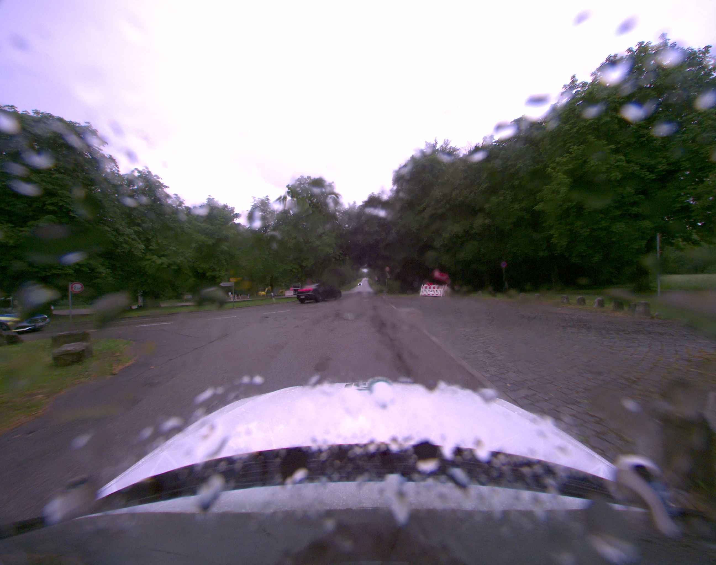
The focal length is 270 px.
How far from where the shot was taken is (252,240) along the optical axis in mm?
34216

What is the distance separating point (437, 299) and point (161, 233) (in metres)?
28.6

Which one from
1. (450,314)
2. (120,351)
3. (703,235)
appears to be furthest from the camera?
(703,235)

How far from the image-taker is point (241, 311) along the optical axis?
16.9m

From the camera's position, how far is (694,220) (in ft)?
56.6

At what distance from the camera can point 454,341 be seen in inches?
251

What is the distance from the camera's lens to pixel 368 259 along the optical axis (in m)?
36.2

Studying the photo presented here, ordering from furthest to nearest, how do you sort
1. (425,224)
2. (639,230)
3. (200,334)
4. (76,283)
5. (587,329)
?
1. (425,224)
2. (76,283)
3. (639,230)
4. (200,334)
5. (587,329)

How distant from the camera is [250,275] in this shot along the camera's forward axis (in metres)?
37.2

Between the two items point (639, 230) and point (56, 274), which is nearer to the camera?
point (639, 230)

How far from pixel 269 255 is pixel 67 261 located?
1802 centimetres

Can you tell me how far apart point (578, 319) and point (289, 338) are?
10.2 m

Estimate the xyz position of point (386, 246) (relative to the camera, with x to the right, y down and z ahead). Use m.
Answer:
(2.98, -4.28, 33.83)

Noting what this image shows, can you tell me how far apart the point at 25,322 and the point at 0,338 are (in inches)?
65.0

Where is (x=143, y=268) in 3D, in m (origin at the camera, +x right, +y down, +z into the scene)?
(-23.53, -1.37, 28.66)

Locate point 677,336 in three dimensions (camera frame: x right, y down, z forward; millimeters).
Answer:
(7743, 1343, 6590)

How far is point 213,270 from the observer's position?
33331mm

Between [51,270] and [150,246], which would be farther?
[150,246]

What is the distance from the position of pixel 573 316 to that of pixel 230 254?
115 feet

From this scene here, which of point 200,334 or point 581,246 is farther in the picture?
point 581,246

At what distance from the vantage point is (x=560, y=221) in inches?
810

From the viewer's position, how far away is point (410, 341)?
257 inches

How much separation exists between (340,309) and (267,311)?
520 cm
